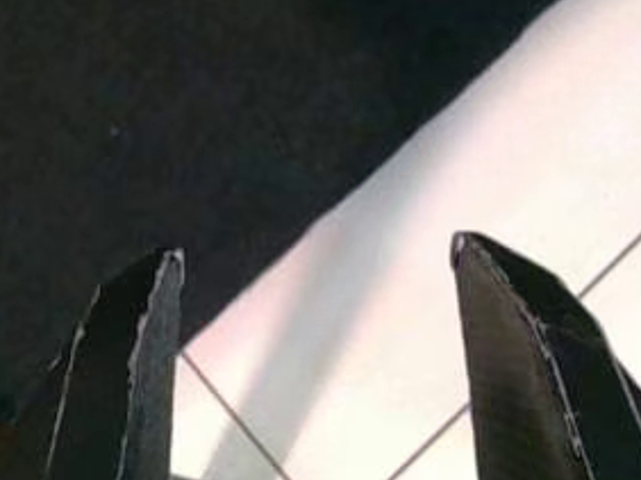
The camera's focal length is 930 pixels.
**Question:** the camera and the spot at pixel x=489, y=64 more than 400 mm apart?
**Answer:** Yes.

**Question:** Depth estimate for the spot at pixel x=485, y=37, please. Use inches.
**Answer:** 30.0 in.

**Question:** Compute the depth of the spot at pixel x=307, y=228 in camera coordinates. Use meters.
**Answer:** 0.748 m.

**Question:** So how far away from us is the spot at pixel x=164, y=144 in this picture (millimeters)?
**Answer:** 792 mm.

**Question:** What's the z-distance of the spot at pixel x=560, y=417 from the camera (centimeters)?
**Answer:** 8.1 cm.

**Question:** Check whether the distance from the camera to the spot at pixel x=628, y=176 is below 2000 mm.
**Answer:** Yes.

